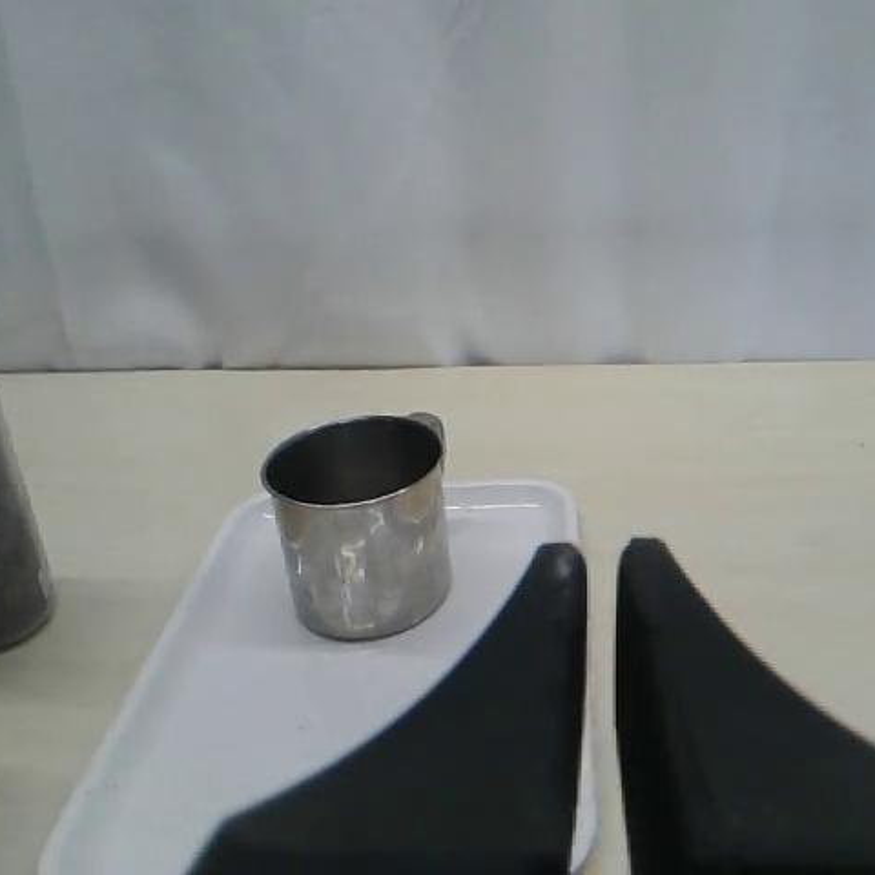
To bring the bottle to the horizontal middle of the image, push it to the right.
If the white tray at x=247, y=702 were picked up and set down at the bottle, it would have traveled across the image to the left.
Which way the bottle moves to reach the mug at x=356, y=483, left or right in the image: right.
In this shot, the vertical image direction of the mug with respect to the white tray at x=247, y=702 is up.
